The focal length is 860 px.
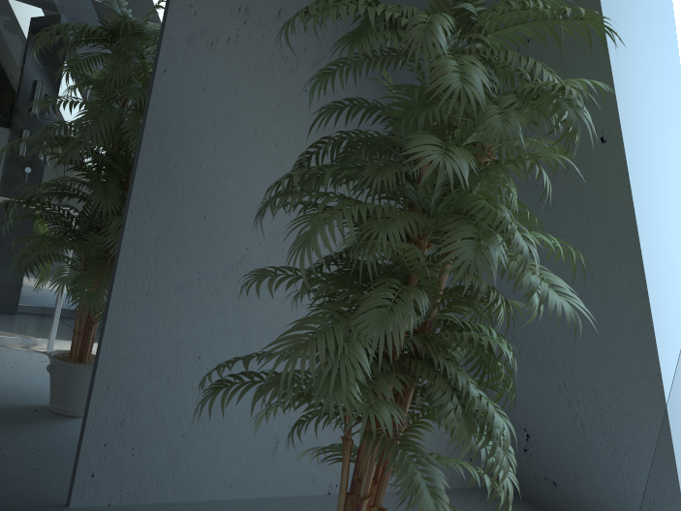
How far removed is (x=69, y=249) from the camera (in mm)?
2844

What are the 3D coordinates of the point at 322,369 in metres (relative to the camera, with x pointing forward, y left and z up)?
(1.94, 0.04, -0.26)

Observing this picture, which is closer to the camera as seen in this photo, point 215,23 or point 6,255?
point 6,255

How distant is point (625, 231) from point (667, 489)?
89.6 inches

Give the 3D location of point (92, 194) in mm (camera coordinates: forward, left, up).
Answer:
(2858, 817, 202)

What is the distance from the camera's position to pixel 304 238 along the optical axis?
193 centimetres

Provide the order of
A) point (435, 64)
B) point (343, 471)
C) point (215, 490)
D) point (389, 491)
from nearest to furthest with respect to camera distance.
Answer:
point (435, 64)
point (343, 471)
point (215, 490)
point (389, 491)

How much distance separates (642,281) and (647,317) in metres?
0.15

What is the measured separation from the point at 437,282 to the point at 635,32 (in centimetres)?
101

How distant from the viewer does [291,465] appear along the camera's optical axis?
3530 mm

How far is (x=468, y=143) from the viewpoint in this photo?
7.72ft

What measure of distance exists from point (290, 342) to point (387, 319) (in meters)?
0.24

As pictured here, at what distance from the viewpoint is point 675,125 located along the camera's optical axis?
2.78m

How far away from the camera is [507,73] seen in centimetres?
234

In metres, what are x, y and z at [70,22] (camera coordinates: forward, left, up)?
(2.72, 0.84, 0.73)

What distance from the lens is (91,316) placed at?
2.93 metres

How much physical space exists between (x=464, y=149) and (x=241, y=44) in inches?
47.1

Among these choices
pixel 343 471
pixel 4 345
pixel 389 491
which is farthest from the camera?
pixel 389 491

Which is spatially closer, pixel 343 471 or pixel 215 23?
pixel 343 471

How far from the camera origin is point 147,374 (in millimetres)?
3074

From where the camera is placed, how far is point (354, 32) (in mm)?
2123

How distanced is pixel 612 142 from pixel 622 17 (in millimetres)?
377

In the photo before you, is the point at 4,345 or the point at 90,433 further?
the point at 90,433
